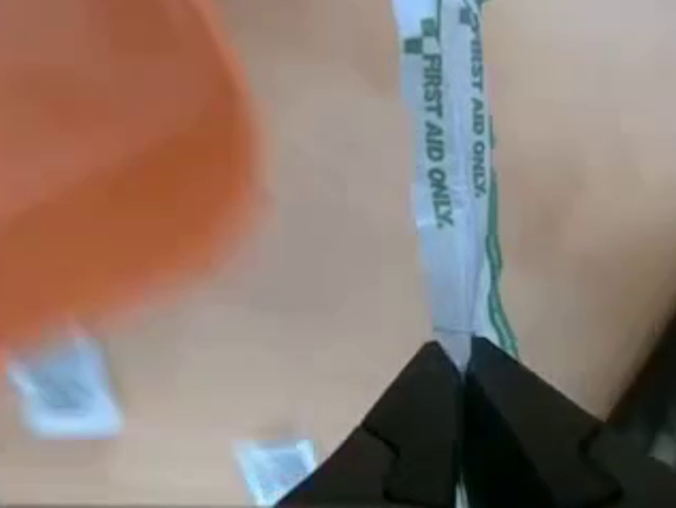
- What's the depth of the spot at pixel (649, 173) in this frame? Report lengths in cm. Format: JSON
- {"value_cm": 25.7}
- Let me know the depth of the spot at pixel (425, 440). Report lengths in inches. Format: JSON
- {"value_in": 2.8}
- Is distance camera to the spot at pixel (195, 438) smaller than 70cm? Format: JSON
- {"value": true}
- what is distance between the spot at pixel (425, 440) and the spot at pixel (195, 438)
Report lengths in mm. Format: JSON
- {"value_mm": 237}
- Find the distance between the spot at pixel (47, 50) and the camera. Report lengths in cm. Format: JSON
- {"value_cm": 21.0}
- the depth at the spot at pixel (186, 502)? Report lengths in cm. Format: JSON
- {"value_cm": 30.6}
